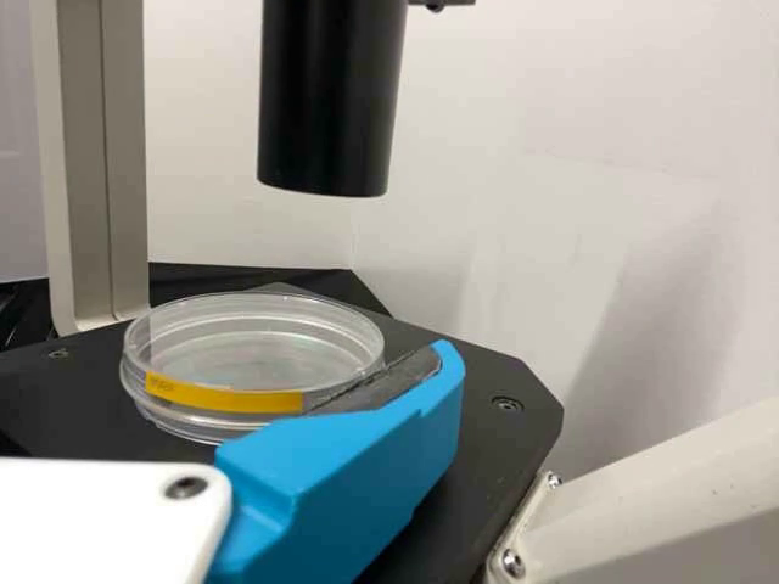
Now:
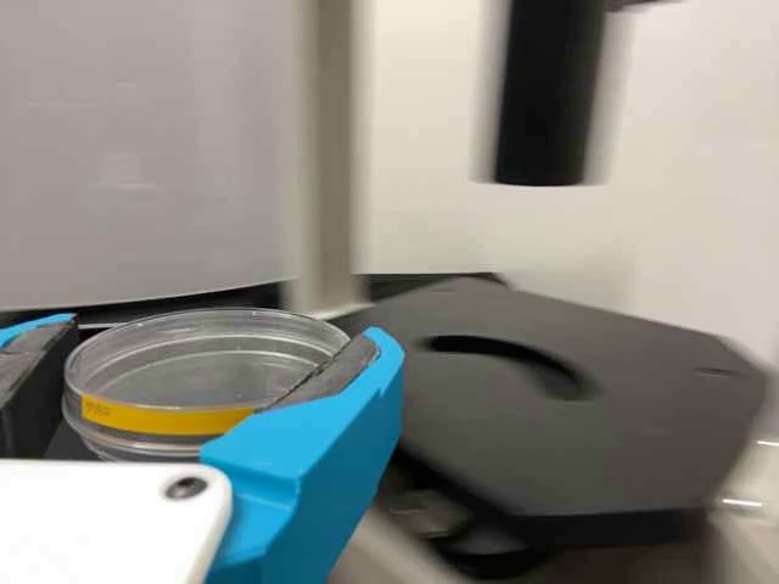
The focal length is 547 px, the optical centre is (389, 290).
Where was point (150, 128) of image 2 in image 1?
out of view
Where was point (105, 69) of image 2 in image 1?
out of view
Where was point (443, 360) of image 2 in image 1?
hidden
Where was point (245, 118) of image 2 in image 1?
out of view
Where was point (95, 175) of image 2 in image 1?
out of view
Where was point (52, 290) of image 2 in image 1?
out of view
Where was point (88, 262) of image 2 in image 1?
out of view
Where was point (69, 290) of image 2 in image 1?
out of view
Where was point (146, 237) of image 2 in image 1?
out of view
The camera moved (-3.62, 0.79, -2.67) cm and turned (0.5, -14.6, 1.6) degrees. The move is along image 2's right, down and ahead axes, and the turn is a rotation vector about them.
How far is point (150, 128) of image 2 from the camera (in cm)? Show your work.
Match in image 1: out of view, so can't triangulate
Estimated depth ≈ 34.8 cm
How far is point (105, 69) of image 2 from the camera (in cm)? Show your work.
Match in image 1: out of view, so can't triangulate
Estimated depth ≈ 33.1 cm
